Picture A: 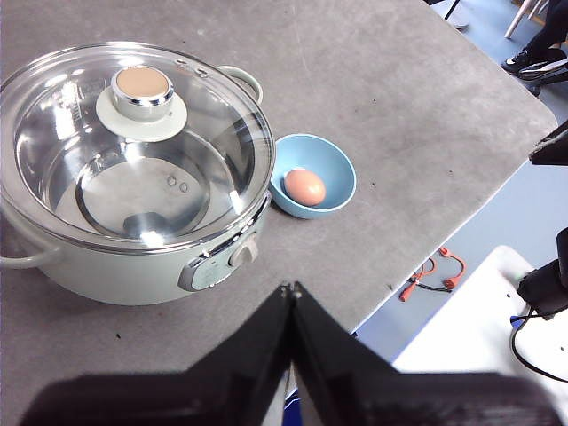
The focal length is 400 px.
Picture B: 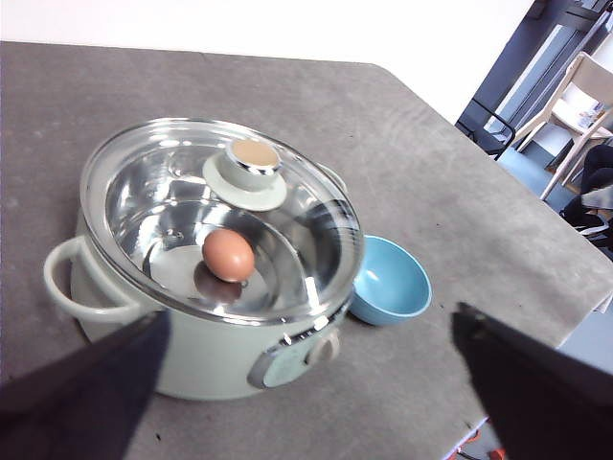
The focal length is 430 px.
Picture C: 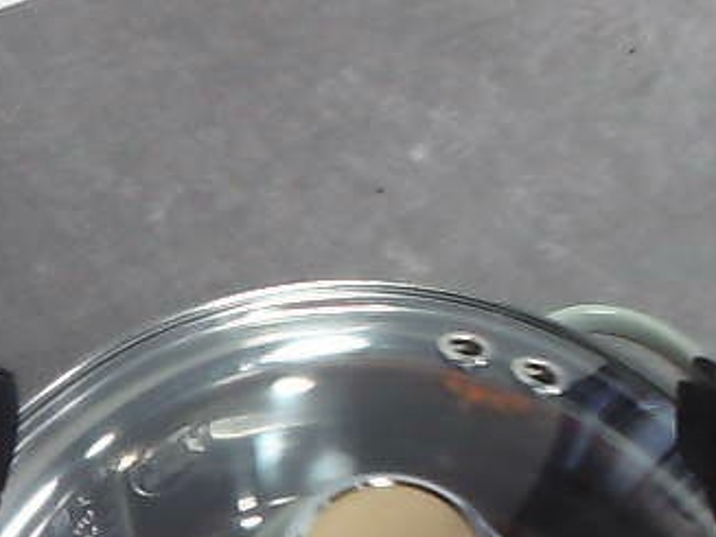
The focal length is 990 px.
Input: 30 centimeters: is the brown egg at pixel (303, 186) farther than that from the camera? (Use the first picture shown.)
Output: yes
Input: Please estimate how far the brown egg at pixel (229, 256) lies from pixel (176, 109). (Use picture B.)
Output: about 37.6 centimeters
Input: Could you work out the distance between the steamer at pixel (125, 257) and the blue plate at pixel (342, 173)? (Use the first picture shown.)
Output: about 30.2 centimeters
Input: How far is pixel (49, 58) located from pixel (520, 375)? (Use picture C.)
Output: about 45.0 centimeters
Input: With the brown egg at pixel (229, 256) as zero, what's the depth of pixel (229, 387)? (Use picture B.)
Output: about -6.5 centimeters
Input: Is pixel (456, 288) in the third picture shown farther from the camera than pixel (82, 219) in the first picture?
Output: yes
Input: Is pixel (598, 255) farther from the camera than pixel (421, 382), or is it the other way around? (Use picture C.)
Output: pixel (598, 255)
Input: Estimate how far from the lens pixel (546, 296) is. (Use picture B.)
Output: about 69.5 centimeters
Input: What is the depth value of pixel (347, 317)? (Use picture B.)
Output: about 51.2 centimeters
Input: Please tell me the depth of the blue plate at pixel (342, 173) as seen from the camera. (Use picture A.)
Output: about 52.6 centimeters
